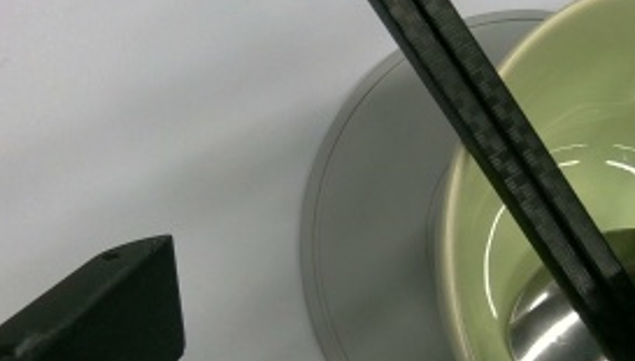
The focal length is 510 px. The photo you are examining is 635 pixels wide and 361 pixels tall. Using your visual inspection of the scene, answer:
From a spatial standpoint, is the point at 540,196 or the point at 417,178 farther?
the point at 417,178

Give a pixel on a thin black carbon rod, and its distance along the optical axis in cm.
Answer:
[491,138], 8.9 cm

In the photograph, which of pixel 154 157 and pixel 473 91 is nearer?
pixel 473 91

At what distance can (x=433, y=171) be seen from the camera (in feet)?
0.52

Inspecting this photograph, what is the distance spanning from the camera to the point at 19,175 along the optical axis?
0.16 metres

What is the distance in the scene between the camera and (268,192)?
16.1 centimetres

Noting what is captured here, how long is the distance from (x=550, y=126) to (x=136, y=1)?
0.14m

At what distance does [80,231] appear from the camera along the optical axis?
6.24 inches

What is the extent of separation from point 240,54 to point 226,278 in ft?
0.24

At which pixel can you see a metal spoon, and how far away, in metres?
(568, 343), 0.119 metres

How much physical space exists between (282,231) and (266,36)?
6.5cm

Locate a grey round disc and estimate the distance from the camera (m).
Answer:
(373, 243), 0.153 m

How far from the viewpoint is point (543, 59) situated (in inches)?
4.16

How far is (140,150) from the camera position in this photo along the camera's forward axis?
0.16 m

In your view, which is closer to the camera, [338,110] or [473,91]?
[473,91]

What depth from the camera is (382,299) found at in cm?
14.9

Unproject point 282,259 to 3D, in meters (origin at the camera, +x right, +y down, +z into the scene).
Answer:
(-0.010, 0.024, 0.156)

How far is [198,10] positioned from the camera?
0.17 meters

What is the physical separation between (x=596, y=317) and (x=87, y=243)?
139mm

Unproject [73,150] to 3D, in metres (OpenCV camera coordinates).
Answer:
(-0.073, -0.009, 0.164)
